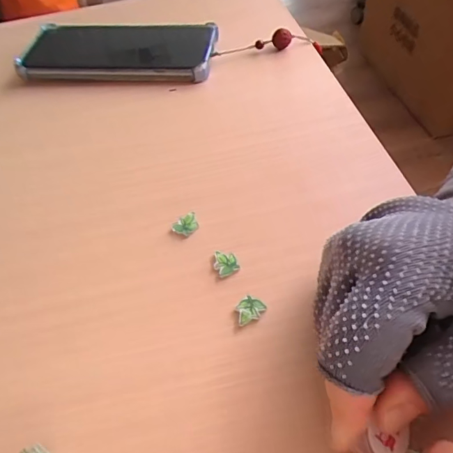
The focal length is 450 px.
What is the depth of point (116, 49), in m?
0.402
